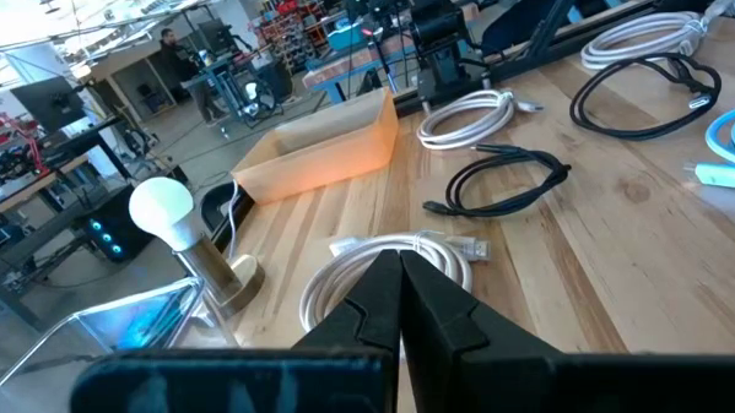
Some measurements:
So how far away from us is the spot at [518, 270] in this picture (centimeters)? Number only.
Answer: 31.1
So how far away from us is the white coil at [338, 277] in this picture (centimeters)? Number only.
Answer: 37.6
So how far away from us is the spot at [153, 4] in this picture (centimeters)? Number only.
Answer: 450.3
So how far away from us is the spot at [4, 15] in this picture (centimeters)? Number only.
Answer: 399.3
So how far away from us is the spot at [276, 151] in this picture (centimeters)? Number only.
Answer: 75.9
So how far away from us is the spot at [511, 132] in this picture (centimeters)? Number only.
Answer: 50.4
